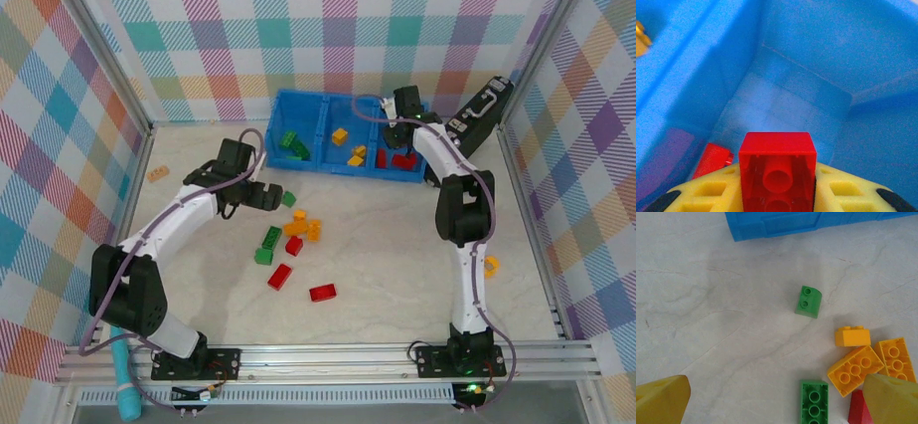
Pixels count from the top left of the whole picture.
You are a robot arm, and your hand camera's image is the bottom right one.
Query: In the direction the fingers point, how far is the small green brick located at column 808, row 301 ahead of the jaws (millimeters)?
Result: Approximately 130 millimeters.
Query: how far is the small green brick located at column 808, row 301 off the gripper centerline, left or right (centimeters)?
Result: Approximately 4.1 centimeters to the right.
